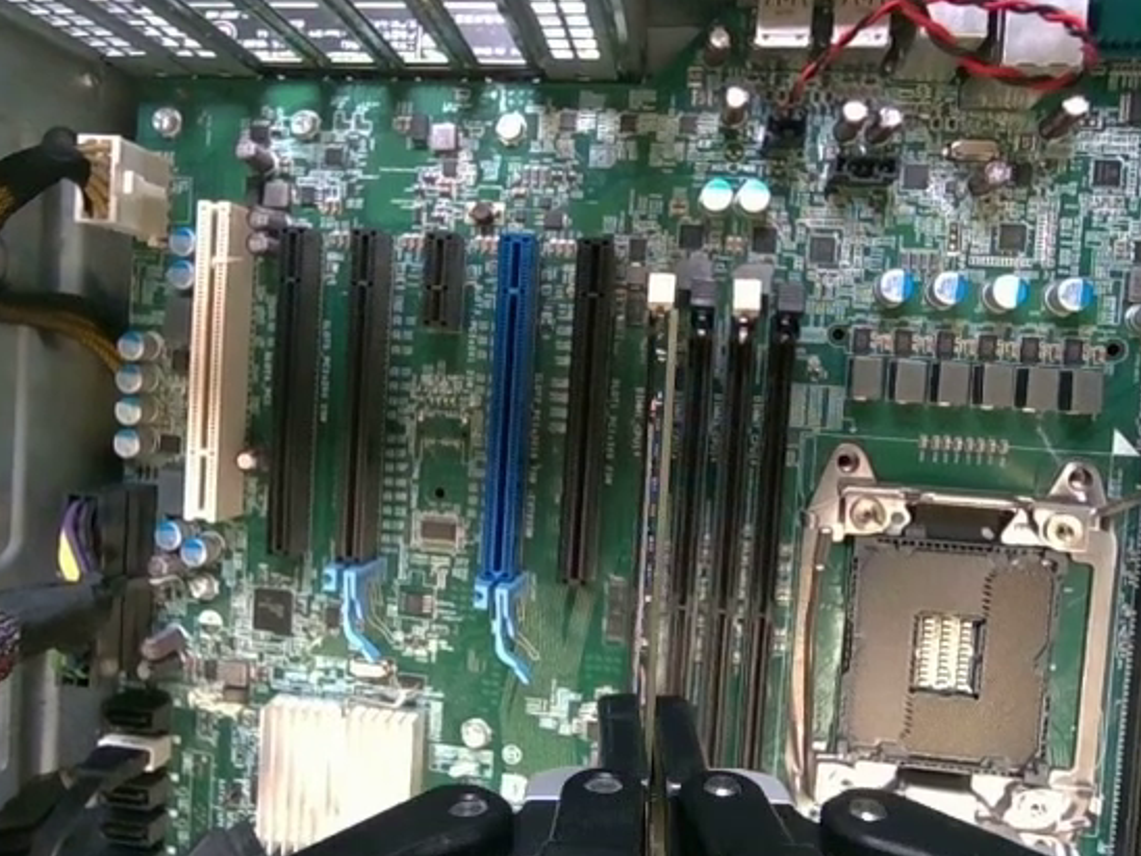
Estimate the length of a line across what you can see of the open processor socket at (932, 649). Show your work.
Real size ≈ 7.7 cm
Endpoints: (798, 642), (1110, 660)
Size in pixels = √((1110 − 798)² + (660 − 642)²) = 313 px
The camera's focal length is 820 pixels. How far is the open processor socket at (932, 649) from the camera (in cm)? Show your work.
Distance from the camera = focal length × real size ÷ size in pixels = 820 × 7.7 ÷ 313 = 20.2 cm
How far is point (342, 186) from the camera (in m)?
0.23
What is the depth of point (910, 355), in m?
0.21
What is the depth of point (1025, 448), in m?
0.20
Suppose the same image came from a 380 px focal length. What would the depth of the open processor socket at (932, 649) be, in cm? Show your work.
Distance from the camera = focal length × real size ÷ size in pixels = 380 × 7.7 ÷ 313 = 9.3 cm
